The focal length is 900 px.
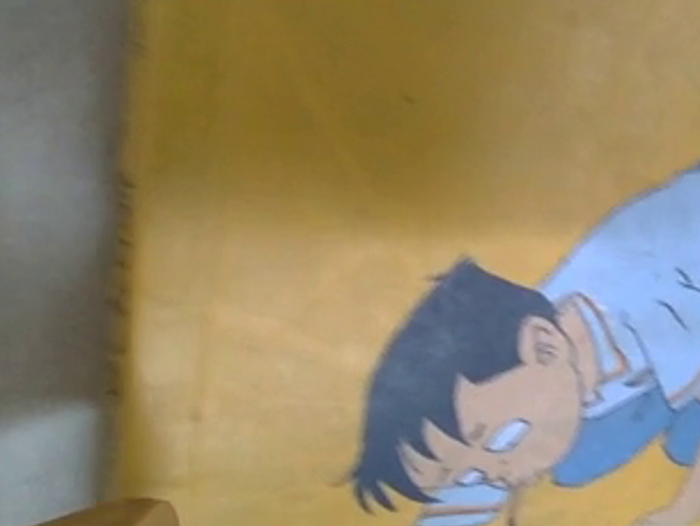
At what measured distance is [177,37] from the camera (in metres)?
0.090

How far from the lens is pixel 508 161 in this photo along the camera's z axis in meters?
0.106

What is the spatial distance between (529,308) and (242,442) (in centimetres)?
4.0

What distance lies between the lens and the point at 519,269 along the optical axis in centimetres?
11.4

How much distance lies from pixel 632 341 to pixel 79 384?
0.074m

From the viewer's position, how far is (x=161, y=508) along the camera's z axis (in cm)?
9.4

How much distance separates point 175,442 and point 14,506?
21mm

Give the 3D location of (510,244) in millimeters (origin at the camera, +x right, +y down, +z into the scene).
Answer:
(20, -2, 111)

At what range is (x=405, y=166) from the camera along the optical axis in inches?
4.01

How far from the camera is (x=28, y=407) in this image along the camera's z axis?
0.355 ft

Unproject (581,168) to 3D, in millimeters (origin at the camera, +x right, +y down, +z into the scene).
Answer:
(29, -12, 110)

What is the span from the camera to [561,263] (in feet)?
0.379

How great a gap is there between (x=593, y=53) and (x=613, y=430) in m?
0.059

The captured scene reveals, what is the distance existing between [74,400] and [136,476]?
12 millimetres

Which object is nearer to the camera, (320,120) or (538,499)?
(320,120)

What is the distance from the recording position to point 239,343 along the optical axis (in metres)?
0.106

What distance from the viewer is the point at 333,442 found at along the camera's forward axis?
115mm

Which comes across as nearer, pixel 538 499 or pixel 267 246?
pixel 267 246

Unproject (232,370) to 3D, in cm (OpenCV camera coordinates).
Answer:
(-1.3, 1.2, 10.7)

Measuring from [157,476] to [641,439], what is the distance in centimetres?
7.2
